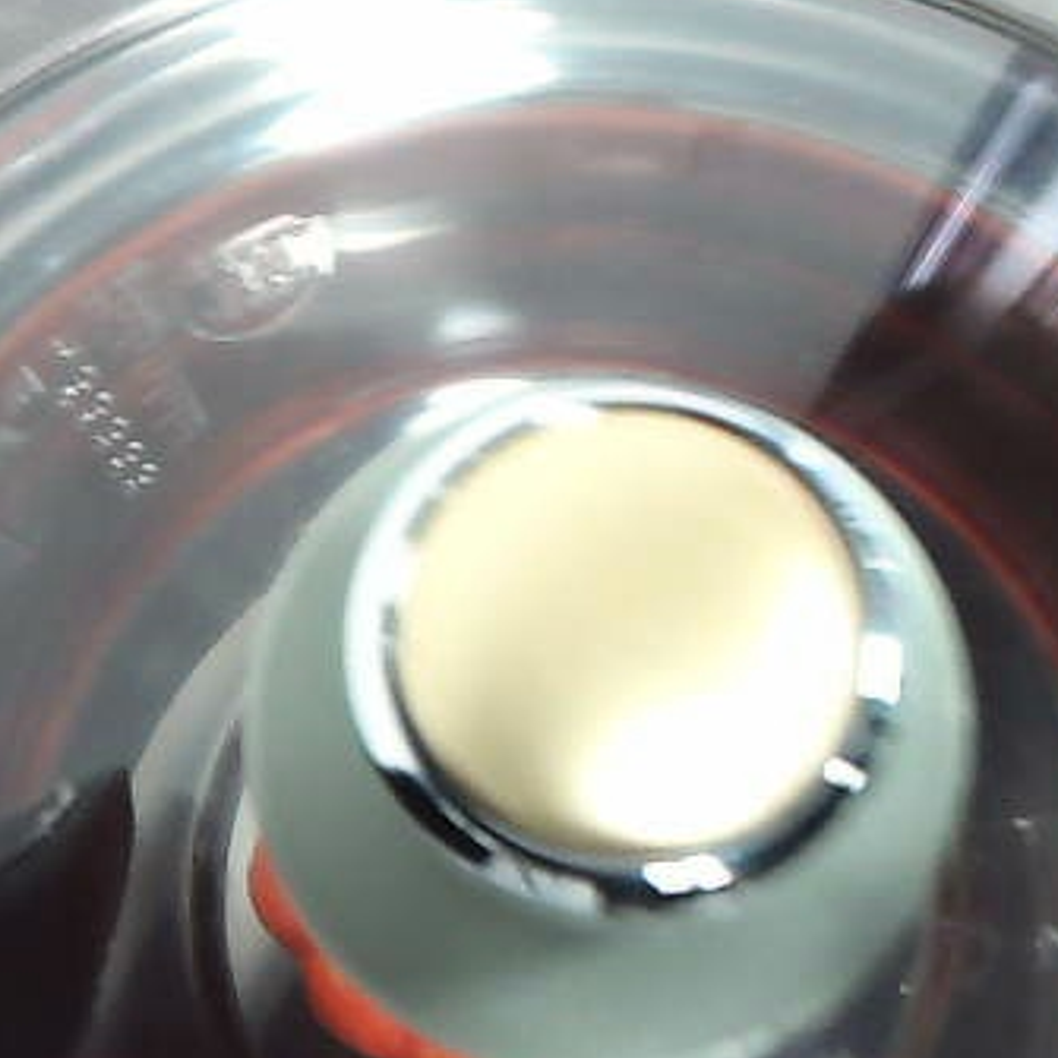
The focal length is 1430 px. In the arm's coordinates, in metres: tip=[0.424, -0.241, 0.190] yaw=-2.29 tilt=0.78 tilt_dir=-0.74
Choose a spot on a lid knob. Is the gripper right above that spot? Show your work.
Lid knob: pixel (630, 705)
Going straight down, the gripper lands at: (619, 809)
Error right in the image ≈ 0.001 m
Error up in the image ≈ 0.005 m
Image right, in the arm's axes = (cos(yaw), sin(yaw)) = (cos(-2.29), sin(-2.29)) = (-0.659, -0.752)
Image up, in the arm's axes = (-sin(yaw), cos(yaw)) = (0.752, -0.659)
Move = error right × image right + error up × image up = 0.001 × (-0.659, -0.752) + 0.005 × (0.752, -0.659) = (0.003, -0.004) m
Target = tip + move = (0.424, -0.241) + (0.003, -0.004) = (0.427, -0.245) m
Distance to move = √(0.003² + (-0.004)²) = 0.005 m
Lined up (within 0.02 m)? 0.005 < 0.02, so yes
